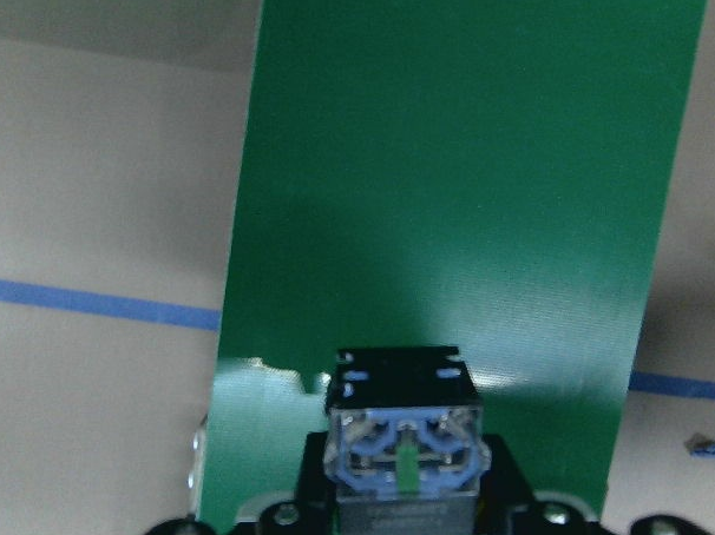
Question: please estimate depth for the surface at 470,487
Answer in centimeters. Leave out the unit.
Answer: 13.2

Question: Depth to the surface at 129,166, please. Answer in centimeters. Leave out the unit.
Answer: 24.6

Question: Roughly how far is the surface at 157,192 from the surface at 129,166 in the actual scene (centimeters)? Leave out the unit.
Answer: 1.7

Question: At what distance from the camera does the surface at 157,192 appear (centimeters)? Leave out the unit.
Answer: 24.8

